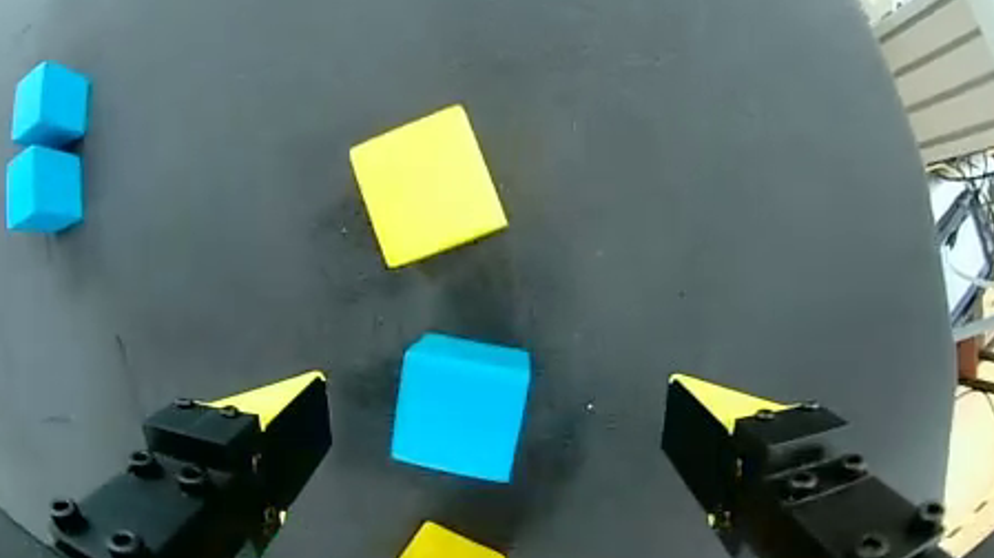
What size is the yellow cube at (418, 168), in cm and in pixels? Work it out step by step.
Physical size: about 3.1 cm
Edge pixels: (402, 126), (449, 248)
Size in the image = sqrt((449 - 402)^2 + (248 - 126)^2) = 131 px
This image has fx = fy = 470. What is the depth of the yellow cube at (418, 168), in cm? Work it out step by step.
Distance = focal length * physical size / size in the image = 470 * 3.1 / 131 = 11.1 cm
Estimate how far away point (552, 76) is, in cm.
13.7
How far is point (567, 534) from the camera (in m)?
0.12
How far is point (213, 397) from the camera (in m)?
0.13
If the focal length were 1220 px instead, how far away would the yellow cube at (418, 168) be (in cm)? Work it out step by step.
Distance = focal length * physical size / size in the image = 1220 * 3.1 / 131 = 28.9 cm
